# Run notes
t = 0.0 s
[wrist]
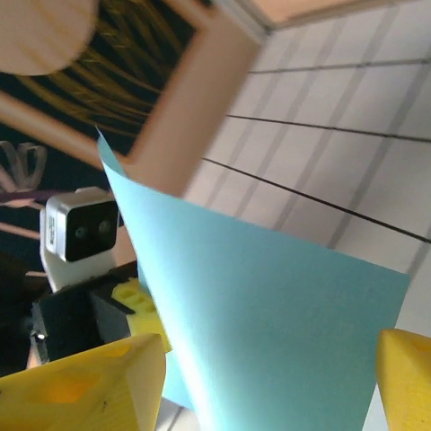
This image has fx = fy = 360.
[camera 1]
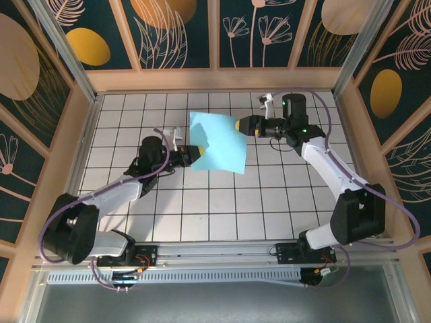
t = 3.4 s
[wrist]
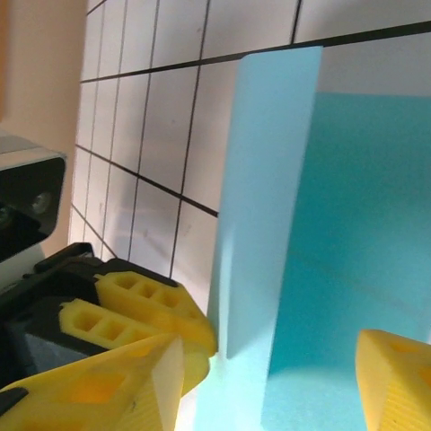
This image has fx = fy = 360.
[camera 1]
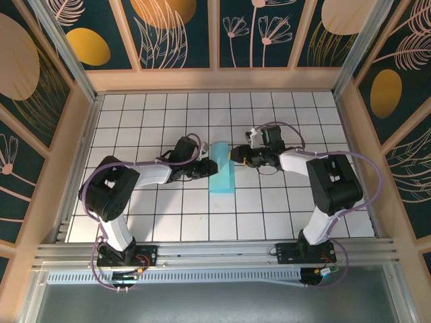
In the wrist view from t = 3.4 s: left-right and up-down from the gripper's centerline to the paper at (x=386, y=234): 1.8 in right; 0.2 in up
